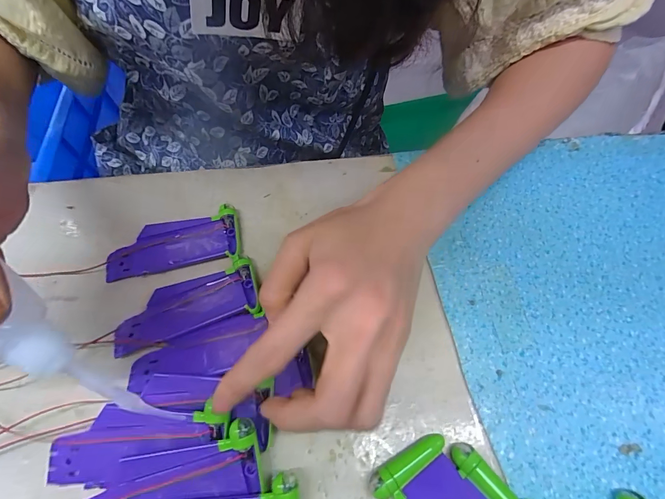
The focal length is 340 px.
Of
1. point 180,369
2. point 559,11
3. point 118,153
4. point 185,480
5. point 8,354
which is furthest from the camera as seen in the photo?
point 118,153

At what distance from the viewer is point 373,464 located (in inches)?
7.08

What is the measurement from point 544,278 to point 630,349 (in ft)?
0.197

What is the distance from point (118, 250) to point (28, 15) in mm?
157

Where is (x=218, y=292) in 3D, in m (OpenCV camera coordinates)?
(-0.075, 0.028, 0.223)

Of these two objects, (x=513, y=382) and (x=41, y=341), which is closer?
(x=41, y=341)

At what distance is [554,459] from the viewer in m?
0.179

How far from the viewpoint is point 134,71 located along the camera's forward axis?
0.277 m

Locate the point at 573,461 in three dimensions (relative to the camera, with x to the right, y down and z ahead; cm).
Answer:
(12.6, 11.1, 17.8)

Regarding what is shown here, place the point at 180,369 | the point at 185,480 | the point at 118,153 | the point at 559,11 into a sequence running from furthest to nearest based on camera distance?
1. the point at 118,153
2. the point at 559,11
3. the point at 180,369
4. the point at 185,480

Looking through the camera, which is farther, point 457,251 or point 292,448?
point 457,251

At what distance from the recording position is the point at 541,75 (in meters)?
0.239

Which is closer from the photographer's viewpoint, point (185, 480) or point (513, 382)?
point (185, 480)

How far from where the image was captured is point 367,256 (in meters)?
0.169

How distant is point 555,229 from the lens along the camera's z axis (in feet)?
0.815

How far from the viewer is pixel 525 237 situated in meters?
0.245

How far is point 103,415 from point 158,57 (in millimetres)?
219

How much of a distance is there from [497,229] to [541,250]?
32mm

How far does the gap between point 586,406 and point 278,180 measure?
249 millimetres

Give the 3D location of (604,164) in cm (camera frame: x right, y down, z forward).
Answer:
(22.2, -6.9, 27.8)

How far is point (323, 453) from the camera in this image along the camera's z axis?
182 millimetres

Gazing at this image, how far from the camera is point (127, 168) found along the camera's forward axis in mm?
373

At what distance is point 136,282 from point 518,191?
0.286m
